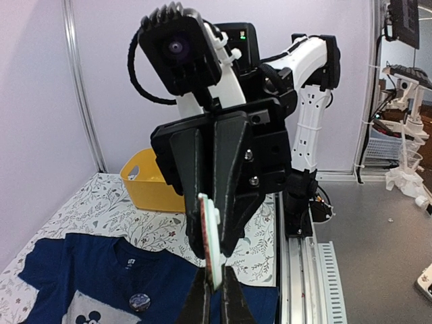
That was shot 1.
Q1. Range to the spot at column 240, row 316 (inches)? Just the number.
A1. 2.3

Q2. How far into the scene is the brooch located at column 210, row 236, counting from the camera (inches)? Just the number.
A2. 3.1

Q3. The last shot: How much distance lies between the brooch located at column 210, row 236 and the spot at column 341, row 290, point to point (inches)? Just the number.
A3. 17.9

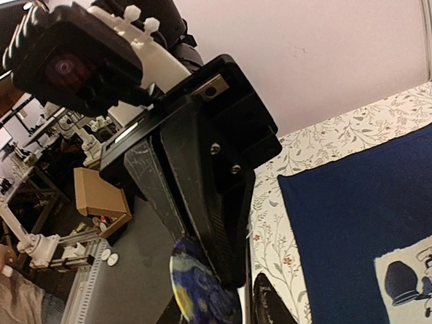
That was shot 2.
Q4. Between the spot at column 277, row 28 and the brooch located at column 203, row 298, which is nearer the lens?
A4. brooch located at column 203, row 298

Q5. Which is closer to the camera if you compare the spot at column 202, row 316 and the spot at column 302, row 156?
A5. spot at column 202, row 316

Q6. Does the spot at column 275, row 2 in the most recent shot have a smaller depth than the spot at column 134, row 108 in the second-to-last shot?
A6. Yep.

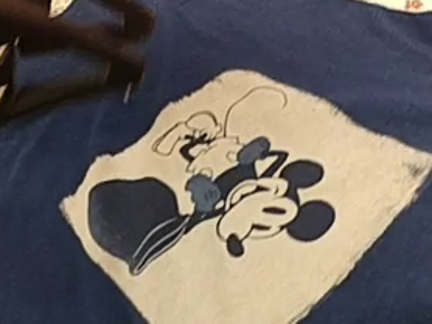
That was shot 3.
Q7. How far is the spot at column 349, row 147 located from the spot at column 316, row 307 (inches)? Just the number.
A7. 4.2

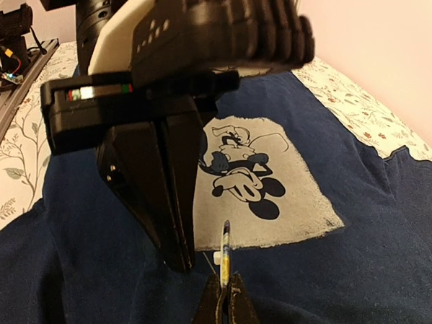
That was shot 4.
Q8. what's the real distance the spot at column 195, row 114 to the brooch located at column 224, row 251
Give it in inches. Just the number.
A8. 2.6

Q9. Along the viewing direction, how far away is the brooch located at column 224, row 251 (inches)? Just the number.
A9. 3.7

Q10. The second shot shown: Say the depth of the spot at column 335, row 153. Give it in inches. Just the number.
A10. 22.2

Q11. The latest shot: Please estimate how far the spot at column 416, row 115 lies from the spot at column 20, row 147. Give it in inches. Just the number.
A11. 27.0

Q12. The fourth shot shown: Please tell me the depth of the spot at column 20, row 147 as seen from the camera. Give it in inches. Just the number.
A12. 8.9

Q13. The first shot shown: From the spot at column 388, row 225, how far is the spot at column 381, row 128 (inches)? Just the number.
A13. 17.2

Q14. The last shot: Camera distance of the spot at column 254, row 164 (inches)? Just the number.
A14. 10.0

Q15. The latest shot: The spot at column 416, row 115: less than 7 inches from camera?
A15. Nope.

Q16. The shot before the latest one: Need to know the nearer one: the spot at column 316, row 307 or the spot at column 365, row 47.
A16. spot at column 316, row 307

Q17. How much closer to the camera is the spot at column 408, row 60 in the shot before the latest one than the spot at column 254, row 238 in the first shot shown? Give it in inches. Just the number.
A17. 7.1

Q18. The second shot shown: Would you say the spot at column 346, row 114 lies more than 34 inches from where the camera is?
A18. Nope.

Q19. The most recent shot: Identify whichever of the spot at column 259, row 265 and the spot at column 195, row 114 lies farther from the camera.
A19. spot at column 259, row 265

